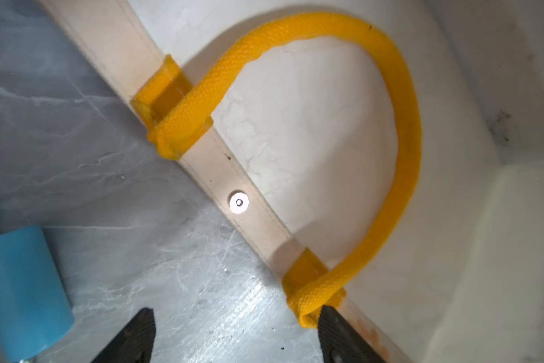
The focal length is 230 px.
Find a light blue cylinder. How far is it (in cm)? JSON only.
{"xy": [10, 259], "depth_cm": 11.1}
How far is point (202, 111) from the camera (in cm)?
12.6
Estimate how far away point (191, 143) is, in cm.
12.9
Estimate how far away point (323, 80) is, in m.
0.149
